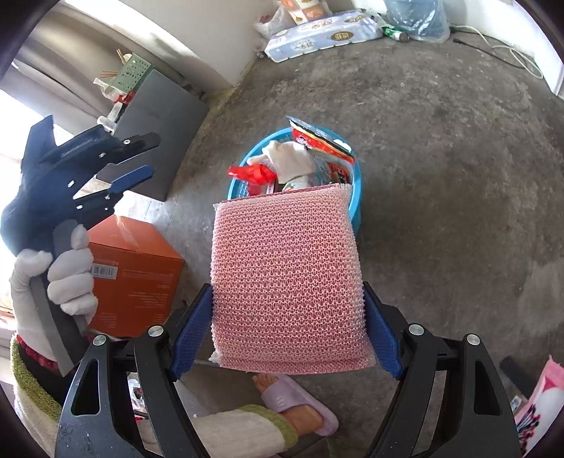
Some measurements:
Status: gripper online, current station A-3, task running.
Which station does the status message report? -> Station A-3
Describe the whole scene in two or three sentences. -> A dark gripper holds a red-and-white knitted piece above a blue tub of mixed items on a bare grey floor. On the left, a white-gloved hand holds another dark gripper near an orange-red box. A foot in a pale slipper is visible below.
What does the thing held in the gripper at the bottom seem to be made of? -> Knitted yarn or fabric
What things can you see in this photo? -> A knitted piece, a blue tub with packets, two dark grippers, a gloved hand, an orange-red box, a slippered foot and a floral-printed pack.
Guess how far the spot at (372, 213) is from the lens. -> 485 mm
